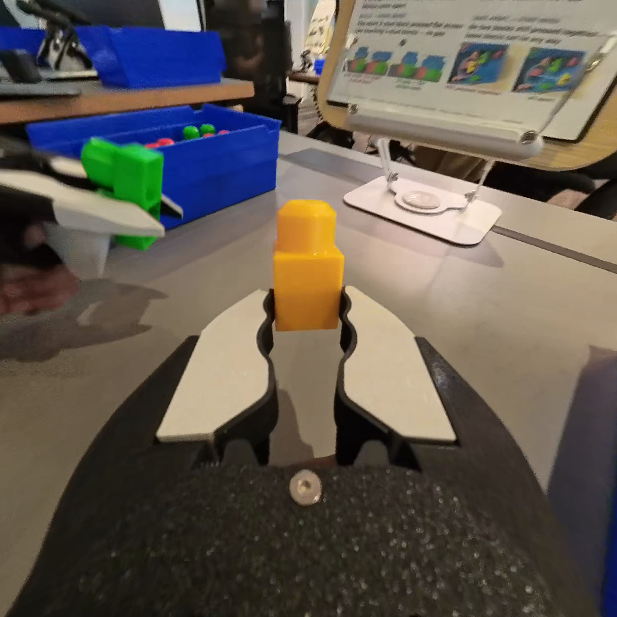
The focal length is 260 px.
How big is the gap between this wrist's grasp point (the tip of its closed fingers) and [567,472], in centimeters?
20.6

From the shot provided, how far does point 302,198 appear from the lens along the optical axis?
1.493 feet

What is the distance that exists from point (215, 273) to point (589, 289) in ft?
1.418

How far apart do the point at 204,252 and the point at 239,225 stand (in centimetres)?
7.8

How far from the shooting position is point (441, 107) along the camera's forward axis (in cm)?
29.0

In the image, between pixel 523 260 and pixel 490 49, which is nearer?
pixel 490 49

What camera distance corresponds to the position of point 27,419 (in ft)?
0.597

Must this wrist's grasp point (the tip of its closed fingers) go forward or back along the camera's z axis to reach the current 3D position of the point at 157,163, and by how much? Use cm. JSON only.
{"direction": "forward", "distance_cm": 3.0}

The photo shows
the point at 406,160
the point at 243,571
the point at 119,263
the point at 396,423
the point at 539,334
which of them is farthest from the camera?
the point at 406,160

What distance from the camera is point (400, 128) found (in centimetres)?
30.6

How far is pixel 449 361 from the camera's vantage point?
22.5 centimetres

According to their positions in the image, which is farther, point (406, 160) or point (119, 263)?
point (406, 160)

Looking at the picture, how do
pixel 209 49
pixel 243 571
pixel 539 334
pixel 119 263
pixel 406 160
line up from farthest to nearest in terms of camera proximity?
pixel 406 160, pixel 209 49, pixel 119 263, pixel 539 334, pixel 243 571

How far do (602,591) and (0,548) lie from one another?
1.017 feet

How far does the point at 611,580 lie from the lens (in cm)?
13.1

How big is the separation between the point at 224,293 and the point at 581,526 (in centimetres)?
31.2

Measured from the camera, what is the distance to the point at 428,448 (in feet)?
0.196

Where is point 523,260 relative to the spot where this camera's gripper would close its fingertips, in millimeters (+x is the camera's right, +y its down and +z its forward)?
(278, -53, 192)

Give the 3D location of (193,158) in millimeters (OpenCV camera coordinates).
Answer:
(-148, -192, 332)

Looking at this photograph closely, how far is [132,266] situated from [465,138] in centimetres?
39.9

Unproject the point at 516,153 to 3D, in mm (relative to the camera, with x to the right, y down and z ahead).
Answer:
(210, -156, 260)

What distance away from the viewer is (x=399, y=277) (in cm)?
30.6

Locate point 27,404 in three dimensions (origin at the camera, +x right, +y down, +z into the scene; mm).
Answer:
(-205, 70, 190)

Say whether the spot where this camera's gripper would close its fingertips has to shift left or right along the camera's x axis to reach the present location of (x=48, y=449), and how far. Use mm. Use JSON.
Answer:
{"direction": "left", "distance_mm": 170}

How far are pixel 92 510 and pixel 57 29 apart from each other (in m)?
1.541

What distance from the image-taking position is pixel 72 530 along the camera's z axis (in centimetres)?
4.7

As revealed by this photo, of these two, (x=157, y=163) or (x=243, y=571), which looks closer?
(x=243, y=571)
